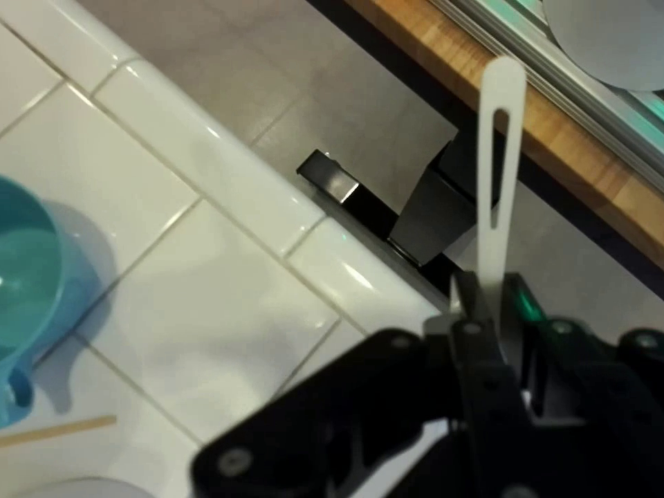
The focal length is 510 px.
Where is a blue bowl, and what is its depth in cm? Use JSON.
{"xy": [10, 277], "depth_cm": 28.4}
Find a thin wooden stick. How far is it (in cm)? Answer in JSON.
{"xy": [41, 434], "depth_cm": 27.8}
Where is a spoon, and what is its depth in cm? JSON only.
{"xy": [493, 250], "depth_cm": 16.7}
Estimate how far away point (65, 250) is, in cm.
24.2
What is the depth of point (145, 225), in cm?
30.3
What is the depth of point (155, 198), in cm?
30.6
